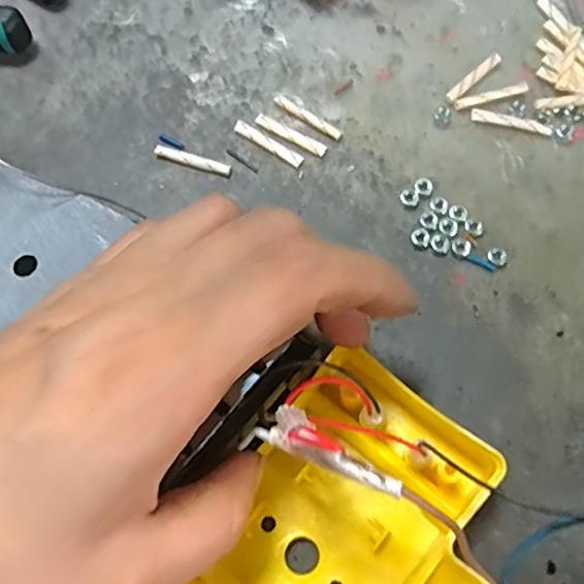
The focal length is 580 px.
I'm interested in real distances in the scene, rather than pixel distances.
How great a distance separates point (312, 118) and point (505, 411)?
0.429 ft

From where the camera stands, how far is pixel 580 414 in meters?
0.197

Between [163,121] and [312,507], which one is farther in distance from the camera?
[163,121]

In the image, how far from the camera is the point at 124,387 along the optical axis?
11.7 centimetres

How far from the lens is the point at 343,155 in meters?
0.227

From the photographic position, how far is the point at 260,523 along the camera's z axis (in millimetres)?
184

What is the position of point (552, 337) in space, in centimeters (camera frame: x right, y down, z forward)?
(9.2, 1.6, 20.5)

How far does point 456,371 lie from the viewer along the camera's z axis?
20.1 centimetres

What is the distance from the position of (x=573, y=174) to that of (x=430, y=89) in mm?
65

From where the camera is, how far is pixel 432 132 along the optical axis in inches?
9.10

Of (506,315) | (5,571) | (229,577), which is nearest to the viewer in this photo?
(5,571)

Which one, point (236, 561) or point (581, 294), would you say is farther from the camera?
point (581, 294)

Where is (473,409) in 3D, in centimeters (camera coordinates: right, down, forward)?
(6.1, 3.9, 19.7)

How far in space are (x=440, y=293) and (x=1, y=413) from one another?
147 millimetres

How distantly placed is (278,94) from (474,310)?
0.374ft

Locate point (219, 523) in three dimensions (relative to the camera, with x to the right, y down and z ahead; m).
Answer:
(-0.018, 0.056, 0.142)

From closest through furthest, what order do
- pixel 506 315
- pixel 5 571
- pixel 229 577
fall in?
1. pixel 5 571
2. pixel 229 577
3. pixel 506 315

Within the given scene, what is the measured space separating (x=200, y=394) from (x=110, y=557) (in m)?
0.039

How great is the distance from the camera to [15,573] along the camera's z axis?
0.370ft

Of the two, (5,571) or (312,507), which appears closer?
(5,571)

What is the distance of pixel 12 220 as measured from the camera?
0.201 m

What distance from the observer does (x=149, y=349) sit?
121 mm

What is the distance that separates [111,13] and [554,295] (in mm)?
211
